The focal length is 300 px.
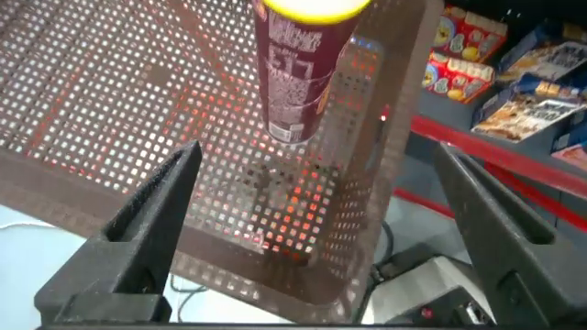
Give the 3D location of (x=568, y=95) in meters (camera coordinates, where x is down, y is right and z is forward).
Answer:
(-0.118, 0.441, 0.490)

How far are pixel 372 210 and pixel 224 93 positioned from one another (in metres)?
0.216

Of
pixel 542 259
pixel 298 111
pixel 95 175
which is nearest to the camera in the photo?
pixel 542 259

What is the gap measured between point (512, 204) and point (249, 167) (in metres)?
0.269

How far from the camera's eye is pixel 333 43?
16.7 cm

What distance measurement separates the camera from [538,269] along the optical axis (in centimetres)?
7.3

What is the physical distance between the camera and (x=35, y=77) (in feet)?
1.132

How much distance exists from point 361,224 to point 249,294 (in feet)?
0.337

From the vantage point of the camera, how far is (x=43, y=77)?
1.141ft

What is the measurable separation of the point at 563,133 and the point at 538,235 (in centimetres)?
75.2

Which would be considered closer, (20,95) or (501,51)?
(20,95)

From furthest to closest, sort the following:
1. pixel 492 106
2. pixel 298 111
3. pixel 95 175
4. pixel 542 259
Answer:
pixel 492 106 → pixel 95 175 → pixel 298 111 → pixel 542 259

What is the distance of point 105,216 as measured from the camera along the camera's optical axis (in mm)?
256

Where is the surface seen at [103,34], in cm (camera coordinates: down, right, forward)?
(-16.1, -22.5, 36.3)

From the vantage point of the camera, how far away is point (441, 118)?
66.4 centimetres

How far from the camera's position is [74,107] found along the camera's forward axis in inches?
13.49

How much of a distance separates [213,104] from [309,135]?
0.117 metres

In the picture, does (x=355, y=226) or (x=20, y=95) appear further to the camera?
(x=20, y=95)

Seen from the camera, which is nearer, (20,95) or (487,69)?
(20,95)

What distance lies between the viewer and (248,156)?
338 millimetres

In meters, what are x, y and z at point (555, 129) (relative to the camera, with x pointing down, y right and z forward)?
(-0.085, 0.559, 0.651)

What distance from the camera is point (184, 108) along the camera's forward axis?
1.146 ft

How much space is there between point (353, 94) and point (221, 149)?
165 millimetres
